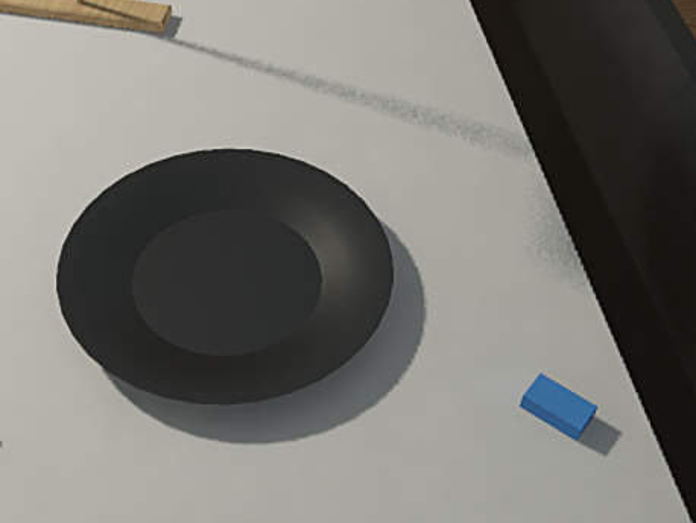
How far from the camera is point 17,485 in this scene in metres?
0.646

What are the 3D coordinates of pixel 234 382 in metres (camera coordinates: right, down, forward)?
(-0.074, 0.079, 0.688)

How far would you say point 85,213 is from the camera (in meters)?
0.770

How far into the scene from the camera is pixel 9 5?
945 millimetres

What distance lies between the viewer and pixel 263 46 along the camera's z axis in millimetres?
939

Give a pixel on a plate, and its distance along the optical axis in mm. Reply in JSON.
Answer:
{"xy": [225, 275], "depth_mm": 759}

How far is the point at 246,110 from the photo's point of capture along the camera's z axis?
88.3 cm

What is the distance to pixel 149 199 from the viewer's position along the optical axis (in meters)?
0.793

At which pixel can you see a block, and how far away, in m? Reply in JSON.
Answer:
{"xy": [558, 406], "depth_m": 0.688}

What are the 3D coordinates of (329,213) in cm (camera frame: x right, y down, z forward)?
(-1.4, -3.6, 79.3)

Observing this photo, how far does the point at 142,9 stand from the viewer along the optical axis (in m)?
0.946

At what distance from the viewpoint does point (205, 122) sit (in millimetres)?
871

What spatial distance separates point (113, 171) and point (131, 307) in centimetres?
14.4
